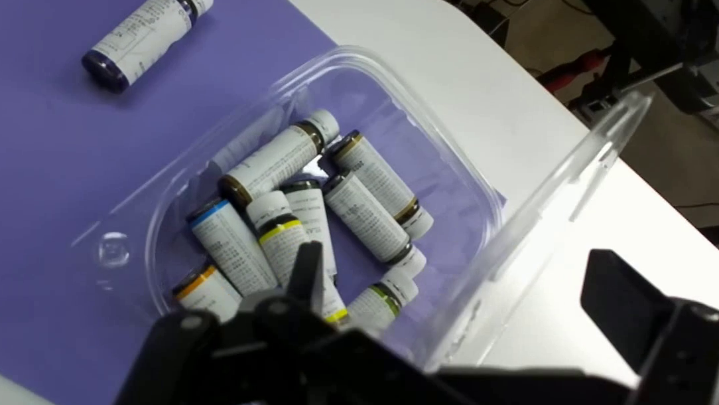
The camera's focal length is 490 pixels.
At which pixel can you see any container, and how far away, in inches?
(432, 122), 14.0 inches
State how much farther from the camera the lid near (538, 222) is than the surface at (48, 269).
5.9 inches.
